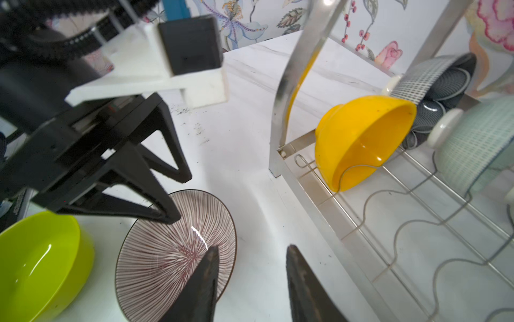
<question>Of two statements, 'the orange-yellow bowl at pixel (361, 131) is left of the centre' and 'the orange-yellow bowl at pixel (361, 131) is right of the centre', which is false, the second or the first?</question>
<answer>The first</answer>
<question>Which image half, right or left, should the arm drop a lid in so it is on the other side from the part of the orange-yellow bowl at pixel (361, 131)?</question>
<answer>Left</answer>
